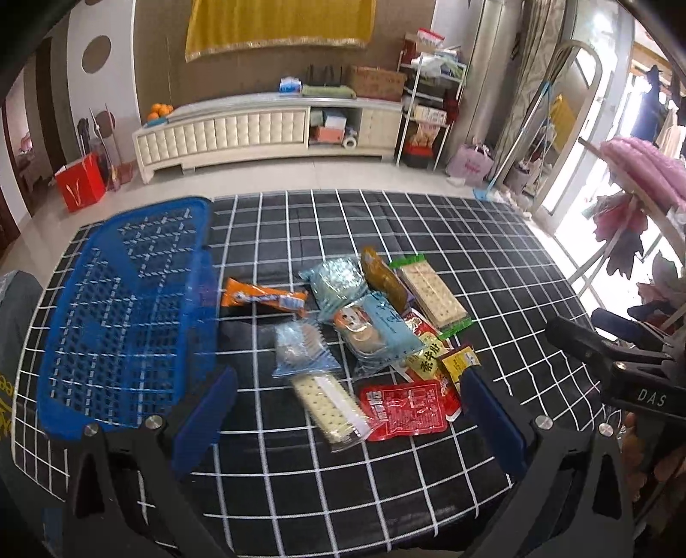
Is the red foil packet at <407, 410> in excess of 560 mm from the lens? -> No
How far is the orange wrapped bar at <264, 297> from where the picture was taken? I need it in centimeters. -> 29.8
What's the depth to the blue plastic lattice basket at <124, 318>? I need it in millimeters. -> 272
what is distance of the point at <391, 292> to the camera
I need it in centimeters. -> 30.9
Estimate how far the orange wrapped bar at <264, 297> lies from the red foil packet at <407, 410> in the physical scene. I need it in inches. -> 8.1
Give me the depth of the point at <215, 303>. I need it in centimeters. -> 29.6
